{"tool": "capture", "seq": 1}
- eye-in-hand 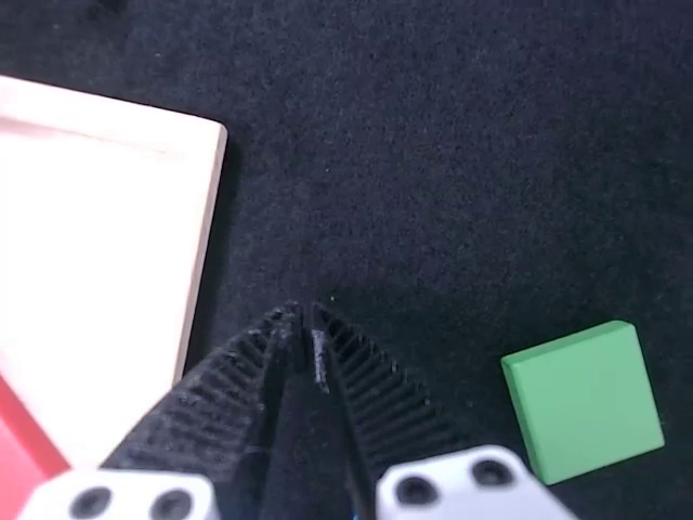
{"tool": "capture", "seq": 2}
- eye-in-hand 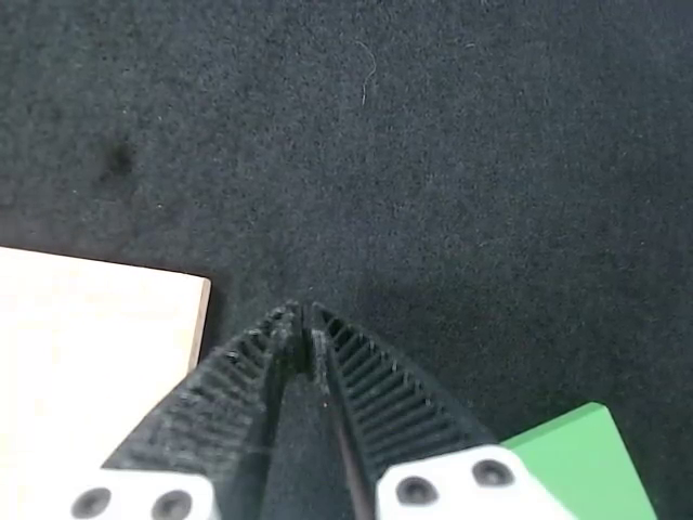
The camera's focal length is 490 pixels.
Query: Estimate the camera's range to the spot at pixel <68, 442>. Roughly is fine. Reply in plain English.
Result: Around 14 centimetres.
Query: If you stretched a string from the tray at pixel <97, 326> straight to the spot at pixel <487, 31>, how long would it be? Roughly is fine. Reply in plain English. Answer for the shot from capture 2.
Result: roughly 16 centimetres
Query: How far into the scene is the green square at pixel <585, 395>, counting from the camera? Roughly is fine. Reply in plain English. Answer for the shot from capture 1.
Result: Roughly 13 centimetres.
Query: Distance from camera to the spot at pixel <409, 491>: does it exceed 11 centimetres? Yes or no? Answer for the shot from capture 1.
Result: No
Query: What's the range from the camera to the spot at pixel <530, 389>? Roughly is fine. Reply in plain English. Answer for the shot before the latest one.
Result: I'd say 13 centimetres.
